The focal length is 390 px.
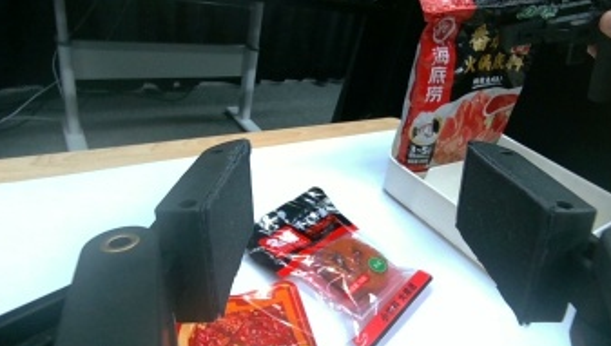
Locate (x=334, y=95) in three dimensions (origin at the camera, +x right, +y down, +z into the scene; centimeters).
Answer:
(20.9, -54.5, 277.5)

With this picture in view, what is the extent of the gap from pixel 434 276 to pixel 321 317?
0.133 metres

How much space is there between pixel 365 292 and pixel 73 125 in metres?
1.639

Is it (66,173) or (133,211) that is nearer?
(133,211)

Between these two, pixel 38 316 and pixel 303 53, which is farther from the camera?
pixel 303 53

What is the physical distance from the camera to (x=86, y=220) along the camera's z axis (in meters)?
0.354

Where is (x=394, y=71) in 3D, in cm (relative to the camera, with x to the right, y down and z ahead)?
(34.4, -39.0, 150.7)

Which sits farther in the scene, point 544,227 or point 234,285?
point 234,285

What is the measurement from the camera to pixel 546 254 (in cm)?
7.2

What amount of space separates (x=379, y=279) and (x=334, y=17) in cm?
255.4

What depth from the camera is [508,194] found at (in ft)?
0.276

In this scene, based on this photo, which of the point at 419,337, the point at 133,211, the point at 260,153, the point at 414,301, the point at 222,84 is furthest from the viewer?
the point at 222,84

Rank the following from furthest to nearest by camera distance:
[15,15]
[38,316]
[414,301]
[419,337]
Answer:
[15,15]
[414,301]
[419,337]
[38,316]

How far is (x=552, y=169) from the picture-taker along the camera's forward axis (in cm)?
44.0

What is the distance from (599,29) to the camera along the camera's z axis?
0.351 metres

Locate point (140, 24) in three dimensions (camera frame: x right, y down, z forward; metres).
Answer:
(-0.791, -0.717, 1.976)

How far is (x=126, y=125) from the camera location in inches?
72.84

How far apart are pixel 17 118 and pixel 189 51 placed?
75.6 cm

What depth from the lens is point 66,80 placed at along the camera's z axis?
1529 millimetres

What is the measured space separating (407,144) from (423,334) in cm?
21.0

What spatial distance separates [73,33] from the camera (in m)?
1.798

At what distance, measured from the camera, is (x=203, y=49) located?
1829 mm

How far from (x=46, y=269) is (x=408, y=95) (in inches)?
14.20
